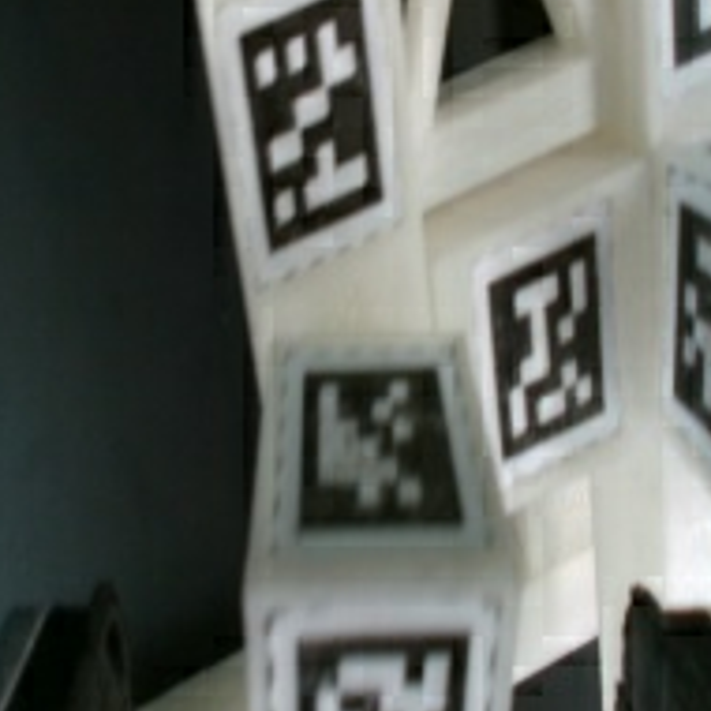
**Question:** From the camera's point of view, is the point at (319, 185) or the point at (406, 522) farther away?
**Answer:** The point at (319, 185).

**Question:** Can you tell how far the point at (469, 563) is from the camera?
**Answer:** About 2.7 inches.

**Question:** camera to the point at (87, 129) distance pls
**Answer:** About 7.1 inches.

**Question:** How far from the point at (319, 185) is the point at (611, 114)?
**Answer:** About 2.2 inches.

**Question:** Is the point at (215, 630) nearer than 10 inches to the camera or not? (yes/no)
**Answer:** Yes.

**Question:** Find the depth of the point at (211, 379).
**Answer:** About 7.9 inches.

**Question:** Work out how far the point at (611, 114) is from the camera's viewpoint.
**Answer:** About 4.3 inches.

